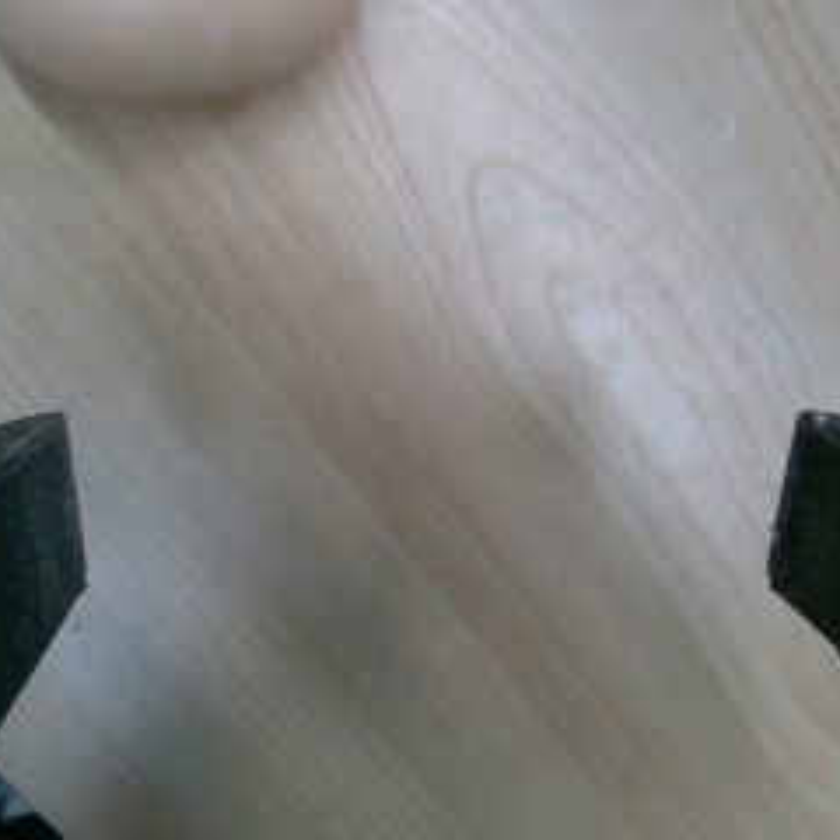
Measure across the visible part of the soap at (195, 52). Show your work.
Physical size ≈ 4.4 cm
Opposite edges: (12, 52), (320, 52)
Size in the image = 320 − 12 = 308 px
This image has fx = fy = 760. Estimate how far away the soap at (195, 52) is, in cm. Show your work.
Depth = focal length × physical size / size in the image = 760 × 4.4 / 308 = 10.9 cm
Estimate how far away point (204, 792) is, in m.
0.134
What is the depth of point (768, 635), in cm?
13.5
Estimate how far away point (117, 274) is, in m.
0.118
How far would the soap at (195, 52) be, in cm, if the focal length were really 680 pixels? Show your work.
Depth = focal length × physical size / size in the image = 680 × 4.4 / 308 = 9.7 cm
